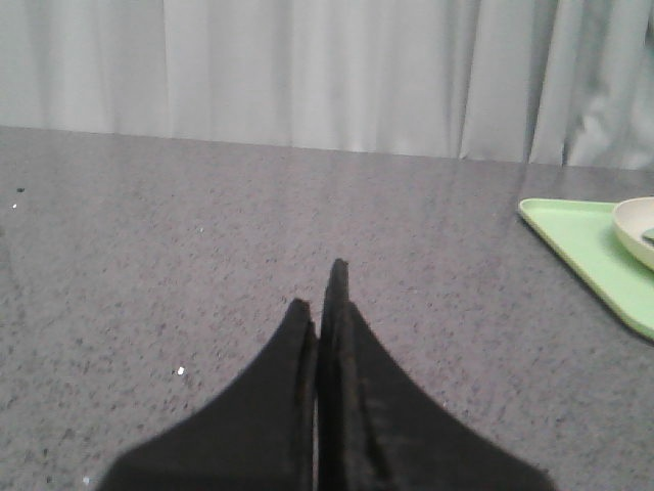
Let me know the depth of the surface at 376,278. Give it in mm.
Around 410 millimetres.
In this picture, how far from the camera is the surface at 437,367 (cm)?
It's roughly 31.4 centimetres from the lens.
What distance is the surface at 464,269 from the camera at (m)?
Estimated at 0.436 metres.
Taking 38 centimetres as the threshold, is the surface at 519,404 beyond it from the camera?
No.
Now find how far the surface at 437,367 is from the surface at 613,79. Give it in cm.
Around 62.5 centimetres.
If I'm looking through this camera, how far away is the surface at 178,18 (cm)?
The surface at 178,18 sits about 68.6 centimetres away.
